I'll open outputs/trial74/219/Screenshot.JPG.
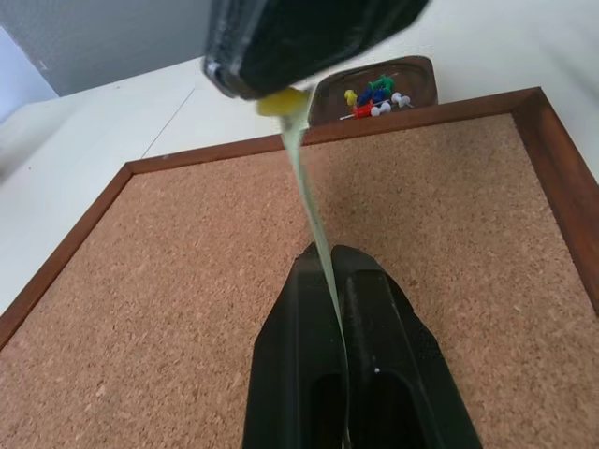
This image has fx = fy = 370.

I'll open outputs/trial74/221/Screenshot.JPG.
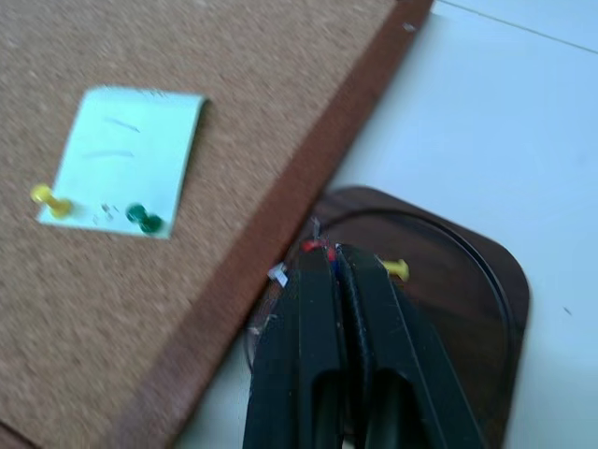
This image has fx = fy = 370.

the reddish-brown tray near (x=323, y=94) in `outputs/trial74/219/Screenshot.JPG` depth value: 0.283 m
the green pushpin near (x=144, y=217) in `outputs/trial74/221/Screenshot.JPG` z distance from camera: 0.132 m
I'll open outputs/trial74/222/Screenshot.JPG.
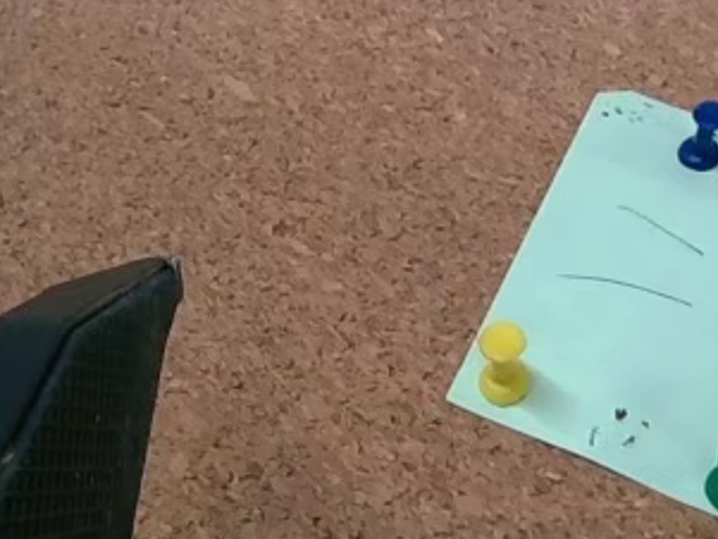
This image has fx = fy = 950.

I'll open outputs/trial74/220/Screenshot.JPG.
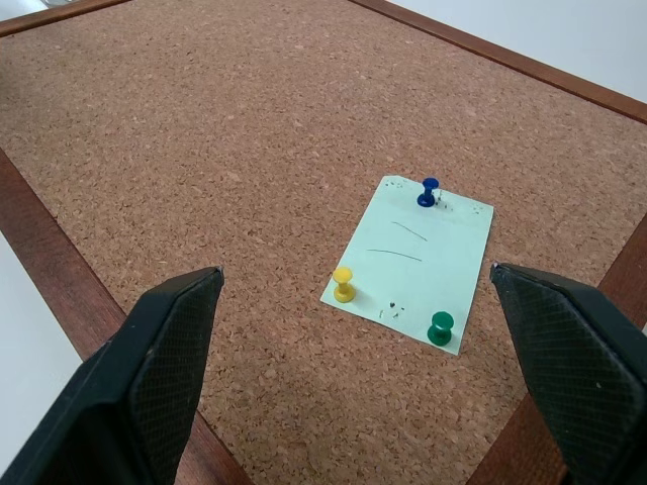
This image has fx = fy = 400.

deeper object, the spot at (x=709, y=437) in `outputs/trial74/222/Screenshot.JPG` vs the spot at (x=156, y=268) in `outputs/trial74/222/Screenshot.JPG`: the spot at (x=709, y=437) in `outputs/trial74/222/Screenshot.JPG`
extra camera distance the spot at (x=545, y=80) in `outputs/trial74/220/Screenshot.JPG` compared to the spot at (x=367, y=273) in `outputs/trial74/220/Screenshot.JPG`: 0.089 m
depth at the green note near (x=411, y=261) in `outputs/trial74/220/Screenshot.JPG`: 0.153 m
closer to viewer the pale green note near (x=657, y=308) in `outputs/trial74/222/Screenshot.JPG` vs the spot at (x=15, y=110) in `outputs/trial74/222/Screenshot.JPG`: the pale green note near (x=657, y=308) in `outputs/trial74/222/Screenshot.JPG`
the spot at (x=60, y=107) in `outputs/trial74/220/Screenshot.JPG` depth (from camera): 0.212 m
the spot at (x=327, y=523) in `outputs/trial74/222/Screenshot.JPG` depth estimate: 0.131 m
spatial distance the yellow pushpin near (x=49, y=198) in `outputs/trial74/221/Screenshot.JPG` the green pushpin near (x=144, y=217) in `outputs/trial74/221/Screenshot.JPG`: 0.034 m
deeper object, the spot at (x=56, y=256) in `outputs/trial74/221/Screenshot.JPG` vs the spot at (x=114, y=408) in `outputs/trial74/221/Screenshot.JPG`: the spot at (x=56, y=256) in `outputs/trial74/221/Screenshot.JPG`
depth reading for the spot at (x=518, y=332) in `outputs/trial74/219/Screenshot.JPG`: 0.116 m
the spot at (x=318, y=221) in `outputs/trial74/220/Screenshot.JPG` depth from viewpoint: 0.166 m
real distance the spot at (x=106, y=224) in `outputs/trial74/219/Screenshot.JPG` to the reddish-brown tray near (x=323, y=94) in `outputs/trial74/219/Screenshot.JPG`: 0.182 m
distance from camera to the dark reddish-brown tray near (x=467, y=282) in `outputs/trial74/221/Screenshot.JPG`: 0.137 m
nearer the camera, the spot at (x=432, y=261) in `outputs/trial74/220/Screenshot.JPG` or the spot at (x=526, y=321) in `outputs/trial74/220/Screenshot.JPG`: the spot at (x=526, y=321) in `outputs/trial74/220/Screenshot.JPG`
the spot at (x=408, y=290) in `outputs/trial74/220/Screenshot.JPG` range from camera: 0.145 m
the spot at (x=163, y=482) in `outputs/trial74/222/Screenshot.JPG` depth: 0.135 m
